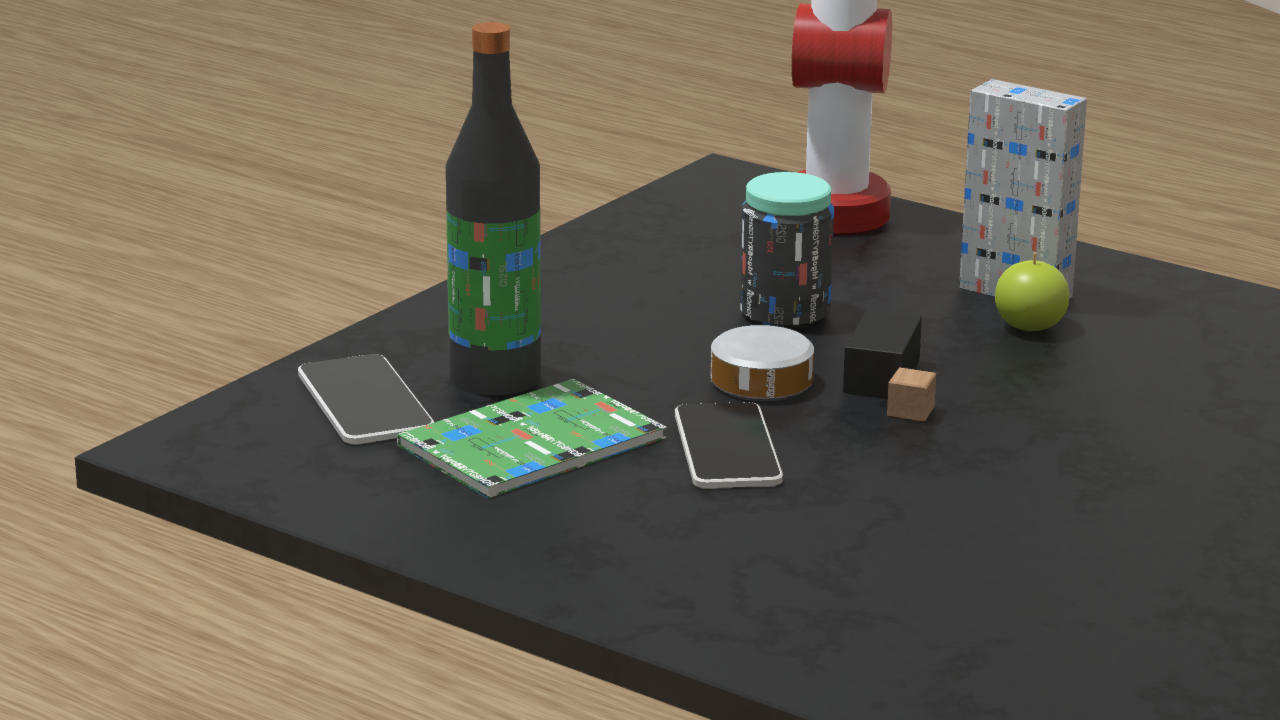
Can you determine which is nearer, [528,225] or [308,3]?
[528,225]

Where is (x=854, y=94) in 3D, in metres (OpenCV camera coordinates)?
(0.198, -0.246, 2.666)

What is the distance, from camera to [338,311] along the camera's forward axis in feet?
13.840

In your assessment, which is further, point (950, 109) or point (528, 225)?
point (950, 109)

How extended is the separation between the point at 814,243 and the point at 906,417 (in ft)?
0.701

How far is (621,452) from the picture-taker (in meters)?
2.259

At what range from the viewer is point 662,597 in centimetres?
204.1

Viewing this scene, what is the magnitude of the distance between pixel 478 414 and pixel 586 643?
1.180 ft

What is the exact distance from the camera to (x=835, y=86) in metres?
2.661

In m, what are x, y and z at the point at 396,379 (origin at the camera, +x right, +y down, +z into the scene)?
(-0.200, 0.016, 2.366)

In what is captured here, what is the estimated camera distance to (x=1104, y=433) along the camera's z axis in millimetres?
2301

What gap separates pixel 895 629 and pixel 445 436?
1.442ft

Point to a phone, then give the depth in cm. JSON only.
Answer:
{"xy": [727, 445], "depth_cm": 225.5}

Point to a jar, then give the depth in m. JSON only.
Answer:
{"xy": [786, 250], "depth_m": 2.458}

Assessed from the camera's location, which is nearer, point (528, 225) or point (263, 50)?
point (528, 225)

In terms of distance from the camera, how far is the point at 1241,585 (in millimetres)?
2065

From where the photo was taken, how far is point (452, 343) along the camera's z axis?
2.364m

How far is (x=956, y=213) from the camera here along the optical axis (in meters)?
2.758

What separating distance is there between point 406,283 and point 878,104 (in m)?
1.162
